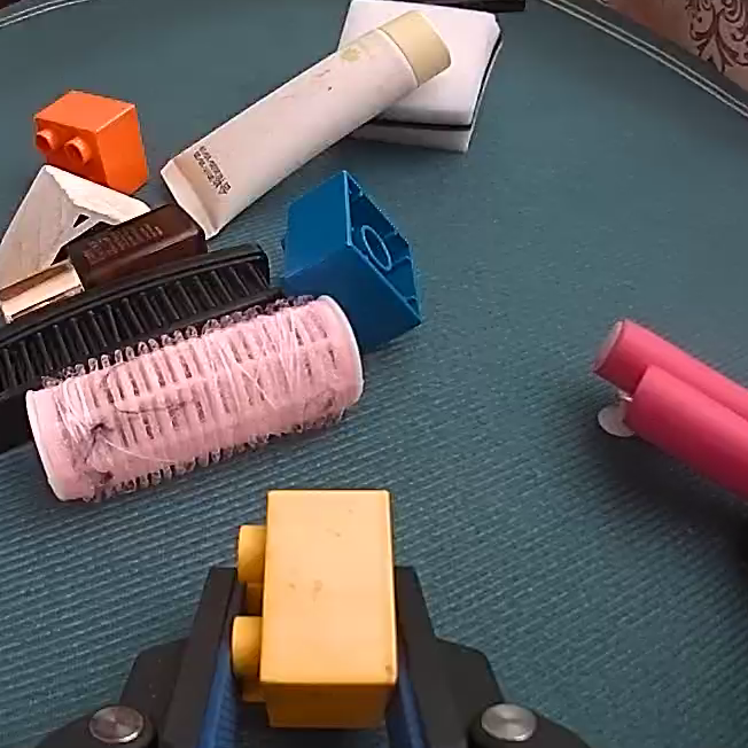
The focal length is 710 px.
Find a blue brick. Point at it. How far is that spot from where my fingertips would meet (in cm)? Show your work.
Where the fingertips would meet: at (307, 593), depth ≈ 13.1 cm
Blue brick: at (355, 256), depth ≈ 15.6 cm
Forward = object depth − fingertip depth = 15.6 − 13.1 = 2.5 cm
Right of the fingertips ≈ 1.1 cm
Down from the fingertips ≈ -6.9 cm
Distance = √(forward² + right² + down²) = √(2.5² + 1.1² + (-6.9)²) = 7.4 cm
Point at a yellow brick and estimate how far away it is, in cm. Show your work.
Pixel: (326, 608)
Edge pixels: (260, 609), (395, 609)
Apparent span = 395 − 260 = 135 px
Actual span ≈ 1.9 cm
Distance = focal length × actual span / apparent span = 710 × 1.9 / 135 = 10.0 cm
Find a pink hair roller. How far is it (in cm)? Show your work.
Pixel: (195, 396)
Edge pixels: (39, 455), (354, 345)
Apparent span = √((354 − 39)² + (455 − 345)²) = 334 px
Actual span ≈ 6.9 cm
Distance = focal length × actual span / apparent span = 710 × 6.9 / 334 = 14.7 cm
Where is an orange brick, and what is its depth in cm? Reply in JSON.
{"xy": [85, 142], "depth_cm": 20.6}
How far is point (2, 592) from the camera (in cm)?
13.7
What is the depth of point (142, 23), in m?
0.360
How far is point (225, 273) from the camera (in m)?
0.181
